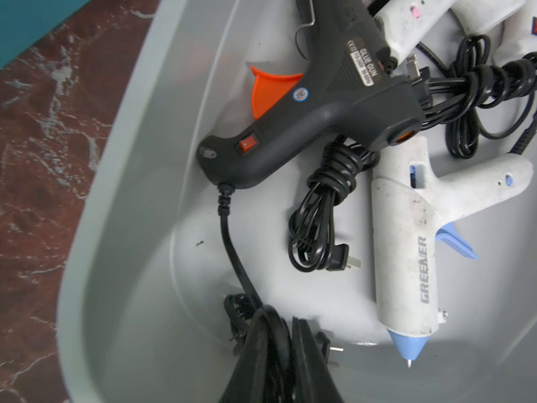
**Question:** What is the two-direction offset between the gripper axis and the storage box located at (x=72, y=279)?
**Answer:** 8.0 centimeters to the left, 2.4 centimeters up

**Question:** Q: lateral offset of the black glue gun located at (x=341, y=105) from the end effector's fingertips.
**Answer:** 3.8 centimeters to the right

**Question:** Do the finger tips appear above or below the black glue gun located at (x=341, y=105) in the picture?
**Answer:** below

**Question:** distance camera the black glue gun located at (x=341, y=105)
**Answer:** 13.9 centimeters

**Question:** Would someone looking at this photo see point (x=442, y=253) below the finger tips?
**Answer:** no

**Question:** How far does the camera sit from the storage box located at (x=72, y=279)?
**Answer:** 8.7 centimeters

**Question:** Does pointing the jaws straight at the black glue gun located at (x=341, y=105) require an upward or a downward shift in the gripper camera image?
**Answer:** up

